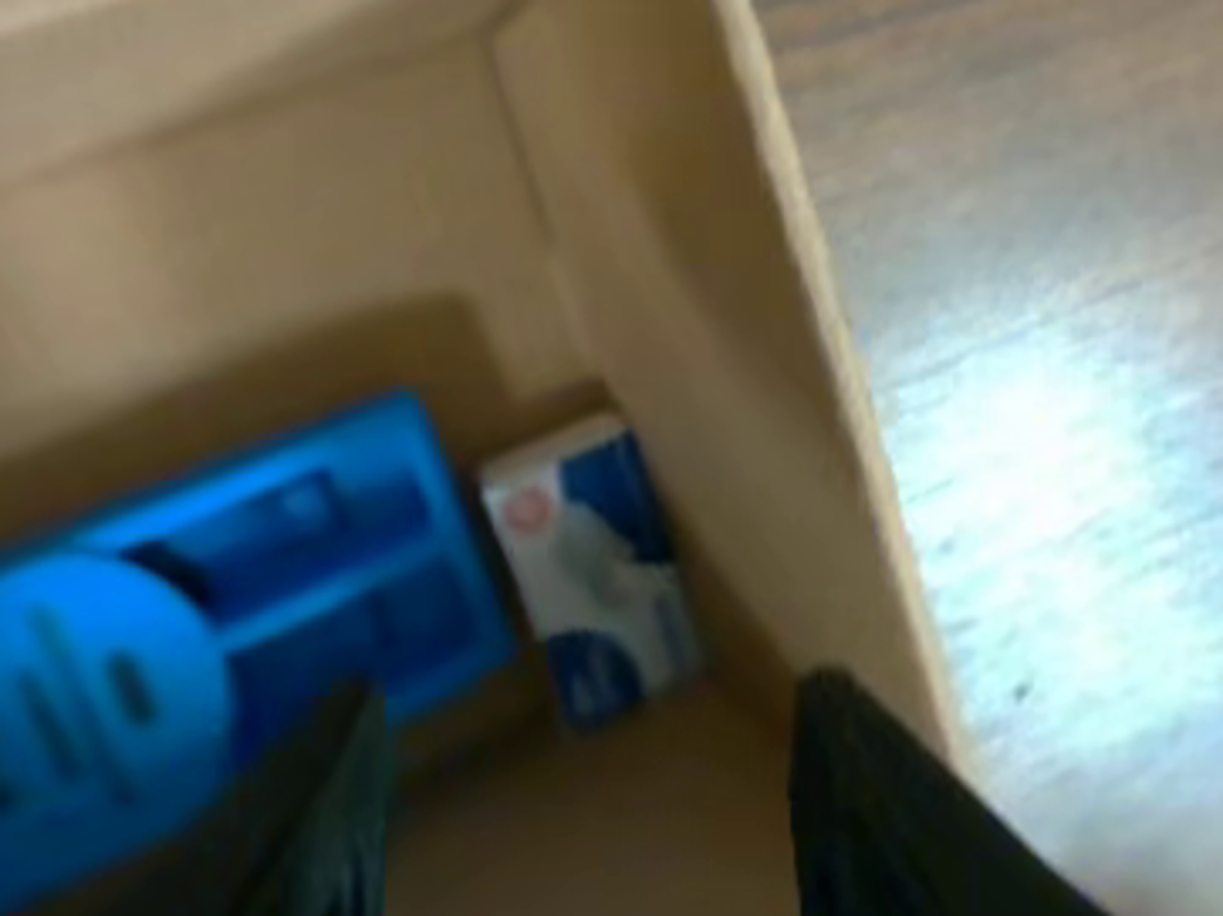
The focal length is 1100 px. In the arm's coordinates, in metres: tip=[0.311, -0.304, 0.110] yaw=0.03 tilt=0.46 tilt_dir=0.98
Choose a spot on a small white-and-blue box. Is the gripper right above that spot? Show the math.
Small white-and-blue box: at (569, 488)
Spot straight below the gripper: (437, 479)
Gap right in the picture ≈ 0.025 m
Gap up in the picture ≈ -0.003 m
Picture right, in the arm's axes = (cos(yaw), sin(yaw)) = (cos(0.03), sin(0.03)) = (1.000, 0.030)
Picture up, in the arm's axes = (-sin(yaw), cos(yaw)) = (-0.030, 1.000)
Move = gap right × picture right + gap up × picture up = 0.025 × (1.000, 0.030) + (-0.003) × (-0.030, 1.000) = (0.025, -0.002) m
Goal = tip + move = (0.311, -0.304) + (0.025, -0.002) = (0.336, -0.306) m
Distance to move = √(0.025² + (-0.002)²) = 0.025 m
Lined up (within 0.02 m)? 0.025 ≥ 0.02, so no
